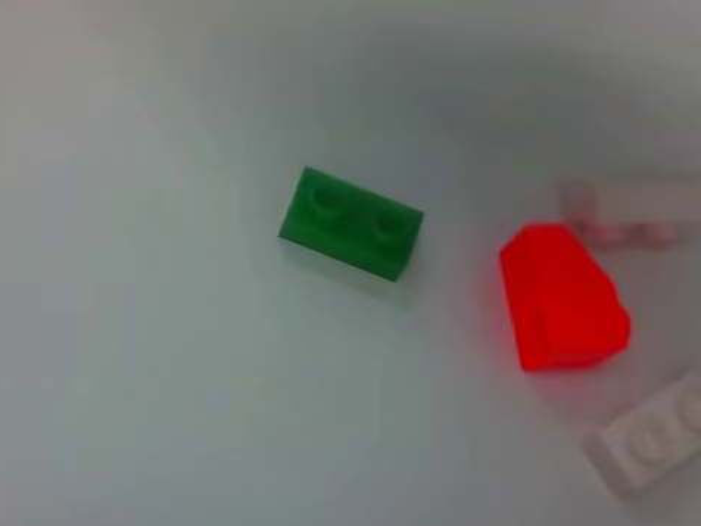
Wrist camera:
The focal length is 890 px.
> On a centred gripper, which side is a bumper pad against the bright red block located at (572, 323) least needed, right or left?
left
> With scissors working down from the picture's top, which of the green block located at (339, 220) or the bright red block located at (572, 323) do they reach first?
the green block
